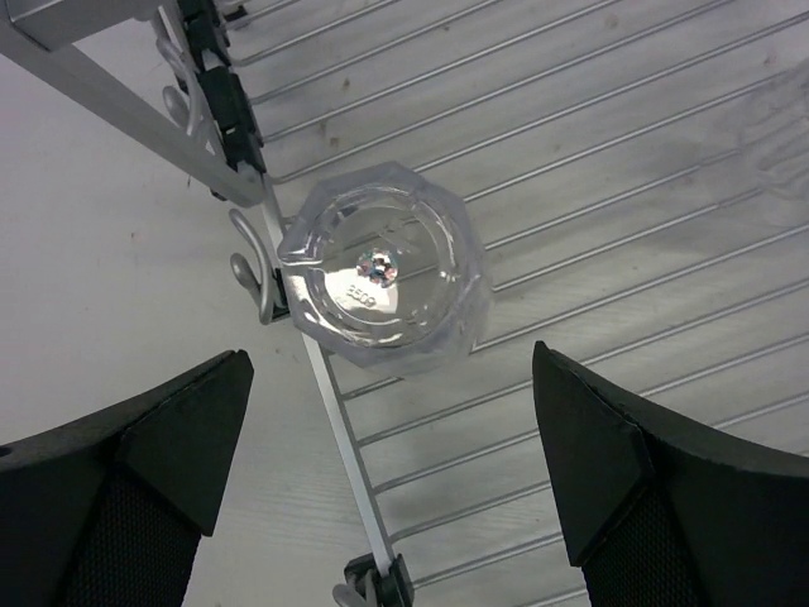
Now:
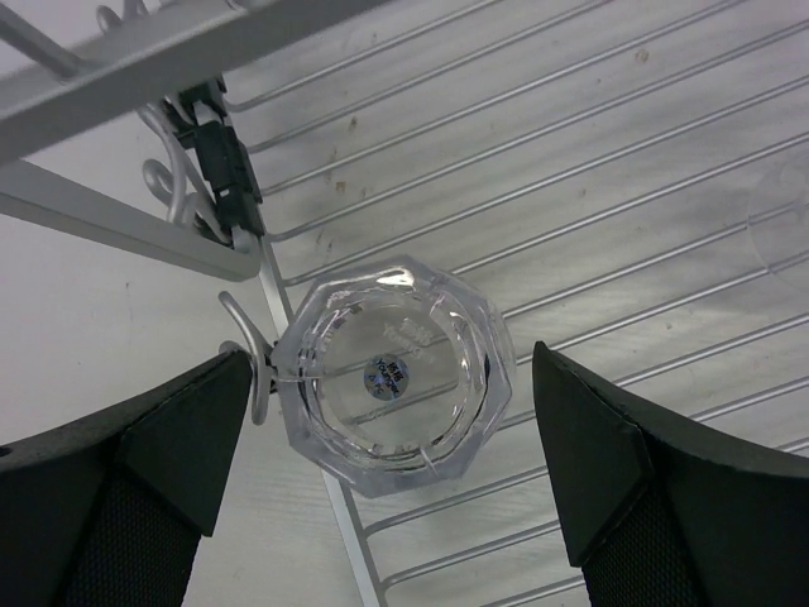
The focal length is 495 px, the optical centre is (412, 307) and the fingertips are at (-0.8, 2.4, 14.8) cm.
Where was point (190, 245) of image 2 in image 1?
[204, 159]
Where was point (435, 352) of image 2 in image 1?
[420, 248]
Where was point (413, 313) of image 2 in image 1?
[400, 212]
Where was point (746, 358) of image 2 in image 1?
[700, 289]
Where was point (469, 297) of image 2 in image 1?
[450, 198]
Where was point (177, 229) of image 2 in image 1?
[193, 143]
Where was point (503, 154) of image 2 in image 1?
[481, 105]
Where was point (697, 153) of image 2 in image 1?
[655, 103]
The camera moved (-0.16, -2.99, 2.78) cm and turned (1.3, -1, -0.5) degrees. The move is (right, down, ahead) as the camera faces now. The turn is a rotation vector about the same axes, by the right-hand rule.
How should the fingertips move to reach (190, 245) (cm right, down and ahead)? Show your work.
In image 1: (204, 159)
Lens distortion: small
Without the rotation = (204, 159) rotated by (-1.3, 1, 0.5) degrees = (217, 170)
Parallax in y = 170 − 245 = -75 px
Pixels from centre = 170 − 307 = -137 px
Depth = (focal length × move down − pixels from centre × move ahead) ÷ parallax = (495 × (-2.99) − (-137) × 2.78) ÷ (-75) = (-1480.05 − (-380.86)) ÷ (-75) = -1099.19 ÷ (-75) = 14.7 cm
Right of the camera = (x − centre x) × depth ÷ focal length = (190 − 412) × 14.7 ÷ 495 = -6.6 cm
Down from the camera = (y − centre y) × depth ÷ focal length = (245 − 307) × 14.7 ÷ 495 = -1.8 cm
From the fingertips = (right, down, depth) − fingertips = (-6.6, -1.8, 14.7) − (-0.8, 2.4, 14.8) = (-5.8, -4.2, -0.1) cm
Would closing now pinch that exact spot? no
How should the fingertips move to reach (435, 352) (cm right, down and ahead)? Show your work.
In image 1: (420, 248)
Lens distortion: small
Without the rotation = (420, 248) rotated by (-1.3, 1, 0.5) degrees = (429, 259)
Parallax in y = 259 − 352 = -93 px
Pixels from centre = 259 − 307 = -48 px
Depth = (focal length × move down − pixels from centre × move ahead) ÷ parallax = (495 × (-2.99) − (-48) × 2.78) ÷ (-93) = (-1480.05 − (-133.44)) ÷ (-93) = -1346.61 ÷ (-93) = 14.5 cm
Right of the camera = (x − centre x) × depth ÷ focal length = (435 − 412) × 14.5 ÷ 495 = 0.7 cm
Down from the camera = (y − centre y) × depth ÷ focal length = (352 − 307) × 14.5 ÷ 495 = 1.3 cm
From the fingertips = (right, down, depth) − fingertips = (0.7, 1.3, 14.5) − (-0.8, 2.4, 14.8) = (1.5, -1.1, -0.3) cm
Would closing now pinch that exact spot? maybe
